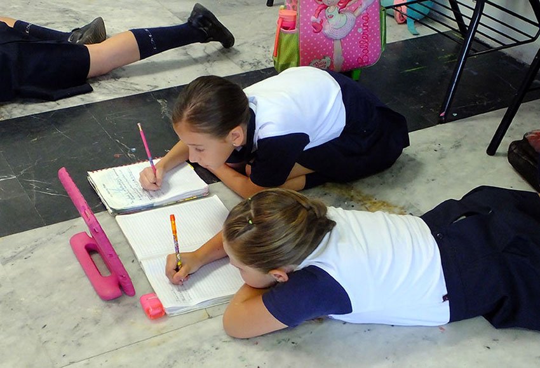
Measured from the camera, the pink tablet case located at <96, 246> is 2.0 metres away.
To fit around the open notebook located at <190, 239>, the fingers should spread 0.2 metres.
The true length of the pink tablet case located at <96, 246>, not its pixel size, is 0.3 metres.
Going straight from the pencil located at <175, 243> to the pink pencil located at <146, 148> covers 0.3 metres.
The navy knee sock located at <166, 38> and the open notebook located at <190, 239> sit about 0.9 metres from each other.
